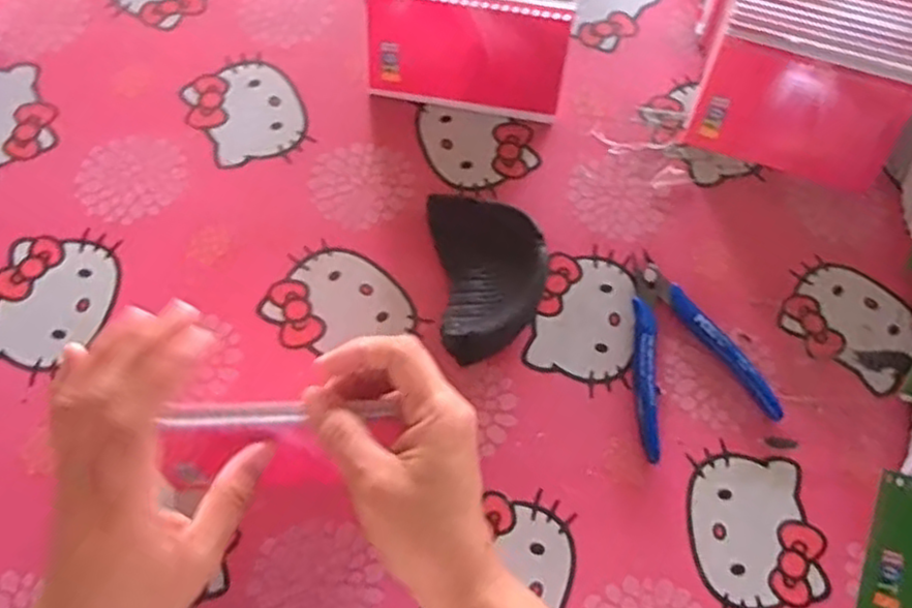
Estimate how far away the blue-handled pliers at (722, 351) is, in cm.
43.7
